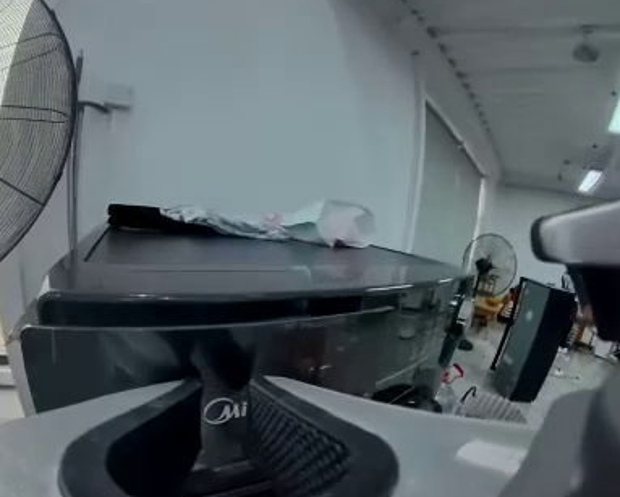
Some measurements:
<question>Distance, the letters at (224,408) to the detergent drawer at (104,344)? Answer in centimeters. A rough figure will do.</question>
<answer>Straight line: 7 cm.</answer>
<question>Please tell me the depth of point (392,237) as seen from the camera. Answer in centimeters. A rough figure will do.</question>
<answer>That's 187 cm.</answer>
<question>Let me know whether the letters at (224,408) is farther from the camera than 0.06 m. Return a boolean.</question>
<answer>true</answer>
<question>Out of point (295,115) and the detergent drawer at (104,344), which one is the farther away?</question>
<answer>I think point (295,115).</answer>
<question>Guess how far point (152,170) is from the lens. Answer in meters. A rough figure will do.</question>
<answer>I'd estimate 0.67 m.</answer>
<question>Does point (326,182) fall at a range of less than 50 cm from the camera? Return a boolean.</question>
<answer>false</answer>
